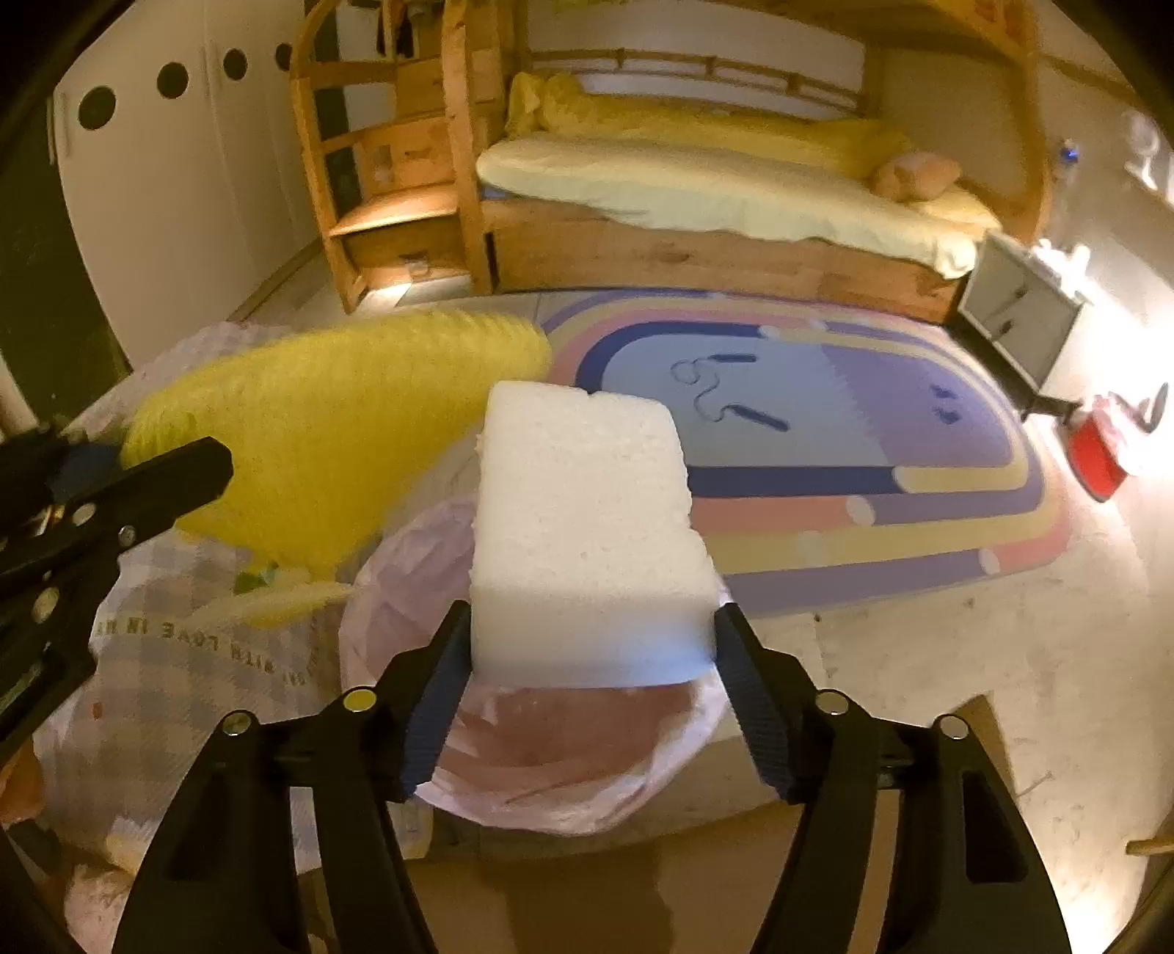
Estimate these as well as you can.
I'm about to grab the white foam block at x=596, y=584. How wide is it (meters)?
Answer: About 0.066 m, judging by the image.
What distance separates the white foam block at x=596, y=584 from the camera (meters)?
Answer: Somewhere near 0.116 m.
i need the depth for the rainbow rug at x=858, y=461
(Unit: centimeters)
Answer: The camera is 75.0 cm from the rainbow rug at x=858, y=461.
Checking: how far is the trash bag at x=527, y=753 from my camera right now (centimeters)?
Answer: That's 32.6 cm.
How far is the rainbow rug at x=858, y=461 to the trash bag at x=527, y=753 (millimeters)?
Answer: Just about 750 mm.
